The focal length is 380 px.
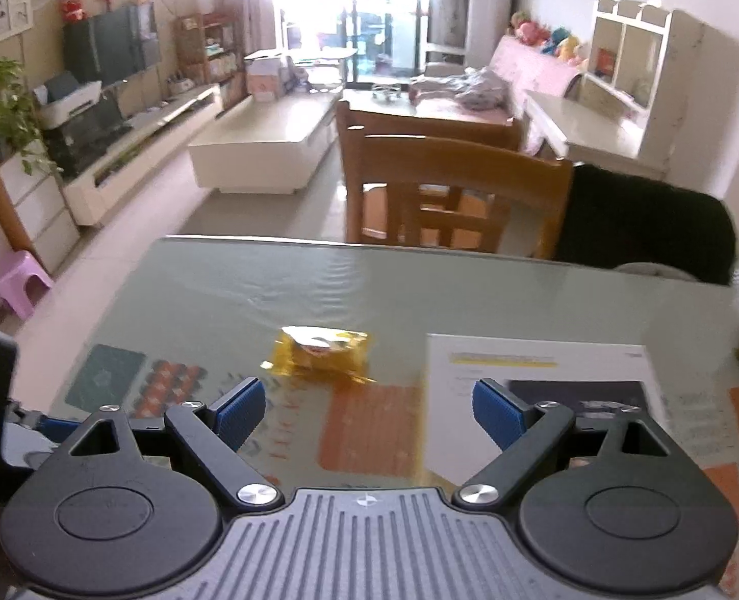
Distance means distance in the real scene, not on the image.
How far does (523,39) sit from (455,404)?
290.8 cm

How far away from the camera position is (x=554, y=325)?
46.2cm

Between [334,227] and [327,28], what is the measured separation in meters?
3.093

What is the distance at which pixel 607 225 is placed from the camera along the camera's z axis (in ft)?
1.893

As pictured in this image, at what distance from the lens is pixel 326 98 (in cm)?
241.7

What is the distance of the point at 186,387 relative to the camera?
1.306 ft

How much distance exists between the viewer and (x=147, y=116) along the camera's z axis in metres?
2.439

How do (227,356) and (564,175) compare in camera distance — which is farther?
(564,175)

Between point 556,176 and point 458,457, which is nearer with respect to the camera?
point 458,457

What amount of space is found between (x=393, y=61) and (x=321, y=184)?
99.93 inches

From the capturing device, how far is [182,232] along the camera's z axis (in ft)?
6.270

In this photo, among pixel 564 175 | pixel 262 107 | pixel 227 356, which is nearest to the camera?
pixel 227 356

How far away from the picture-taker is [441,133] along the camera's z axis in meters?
0.712

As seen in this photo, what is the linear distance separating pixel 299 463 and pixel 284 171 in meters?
1.918

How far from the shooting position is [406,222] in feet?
2.334

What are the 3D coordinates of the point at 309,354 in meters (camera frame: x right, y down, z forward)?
(-0.063, 0.057, 0.390)

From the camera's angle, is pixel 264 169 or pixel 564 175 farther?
pixel 264 169

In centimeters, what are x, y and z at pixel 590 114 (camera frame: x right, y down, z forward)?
(96.3, -80.1, 129.9)

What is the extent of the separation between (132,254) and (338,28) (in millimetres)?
3369

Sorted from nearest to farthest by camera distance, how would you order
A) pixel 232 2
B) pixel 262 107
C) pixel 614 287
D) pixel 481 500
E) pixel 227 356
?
pixel 481 500 → pixel 227 356 → pixel 614 287 → pixel 262 107 → pixel 232 2

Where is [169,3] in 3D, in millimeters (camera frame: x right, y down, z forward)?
(-1893, -2777, 2351)

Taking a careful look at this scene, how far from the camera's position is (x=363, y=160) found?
0.652 metres

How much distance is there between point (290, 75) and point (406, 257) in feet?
8.419
